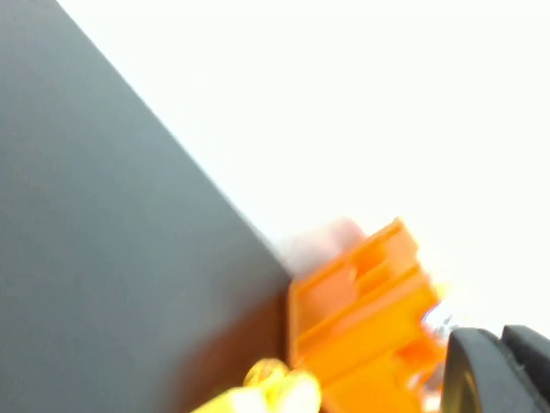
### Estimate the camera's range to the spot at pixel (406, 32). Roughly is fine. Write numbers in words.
fifty-four centimetres

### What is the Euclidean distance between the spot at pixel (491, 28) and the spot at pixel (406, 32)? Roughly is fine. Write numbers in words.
seven centimetres

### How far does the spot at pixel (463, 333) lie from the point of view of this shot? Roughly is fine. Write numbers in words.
eleven centimetres

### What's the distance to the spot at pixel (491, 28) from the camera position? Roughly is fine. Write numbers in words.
fifty-four centimetres

